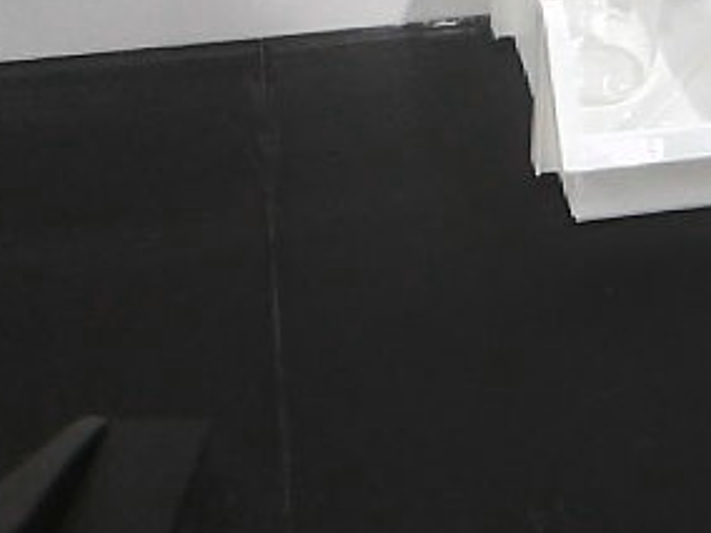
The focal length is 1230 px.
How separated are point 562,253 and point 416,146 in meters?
0.115

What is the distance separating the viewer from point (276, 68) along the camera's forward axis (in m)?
0.734

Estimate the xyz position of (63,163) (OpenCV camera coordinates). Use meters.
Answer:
(-0.155, -0.056, 0.684)

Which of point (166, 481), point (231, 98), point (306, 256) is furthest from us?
point (231, 98)

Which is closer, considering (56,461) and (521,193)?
(56,461)

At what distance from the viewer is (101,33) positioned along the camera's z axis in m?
0.754

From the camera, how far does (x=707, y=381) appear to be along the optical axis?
53.3 centimetres

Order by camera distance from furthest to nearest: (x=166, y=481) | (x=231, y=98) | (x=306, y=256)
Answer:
(x=231, y=98) > (x=306, y=256) > (x=166, y=481)

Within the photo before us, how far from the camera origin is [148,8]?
746 mm

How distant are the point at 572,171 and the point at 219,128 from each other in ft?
0.733

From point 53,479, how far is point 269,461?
1.402 feet

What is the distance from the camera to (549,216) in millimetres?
619

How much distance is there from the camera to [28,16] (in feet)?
2.434

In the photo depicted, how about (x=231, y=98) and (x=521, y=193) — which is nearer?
(x=521, y=193)

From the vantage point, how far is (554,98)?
559mm

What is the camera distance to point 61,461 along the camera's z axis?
4.16 inches

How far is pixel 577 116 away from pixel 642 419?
0.141m

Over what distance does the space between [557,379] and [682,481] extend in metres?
0.073

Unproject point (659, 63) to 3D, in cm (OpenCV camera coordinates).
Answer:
(17.6, -11.8, 69.9)

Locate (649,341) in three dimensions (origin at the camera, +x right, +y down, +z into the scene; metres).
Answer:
(0.133, 0.034, 0.553)

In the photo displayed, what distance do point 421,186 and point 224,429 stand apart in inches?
6.93

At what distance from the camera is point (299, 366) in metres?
0.563
